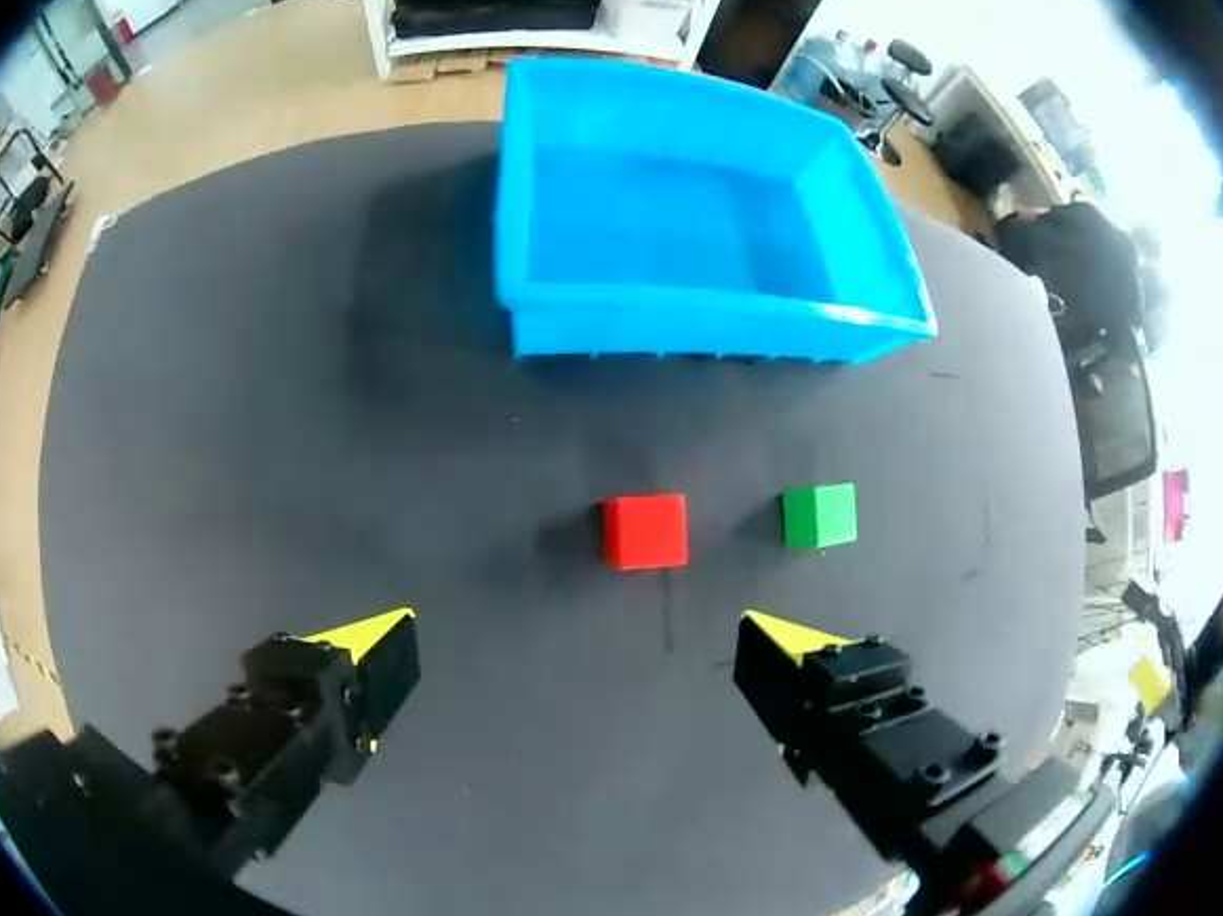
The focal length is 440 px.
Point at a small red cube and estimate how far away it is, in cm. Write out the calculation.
Location: (643, 525)
Endpoints: (646, 498), (646, 569)
Apparent span = 569 - 498 = 71 px
Actual span ≈ 3.0 cm
Distance = focal length × actual span / apparent span = 440 × 3.0 / 71 = 18.6 cm
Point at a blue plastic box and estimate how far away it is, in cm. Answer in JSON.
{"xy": [685, 213], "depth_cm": 23.8}
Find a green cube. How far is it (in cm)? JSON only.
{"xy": [819, 510], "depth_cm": 19.2}
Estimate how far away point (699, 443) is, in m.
0.219
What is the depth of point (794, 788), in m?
0.194
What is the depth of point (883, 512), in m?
0.229
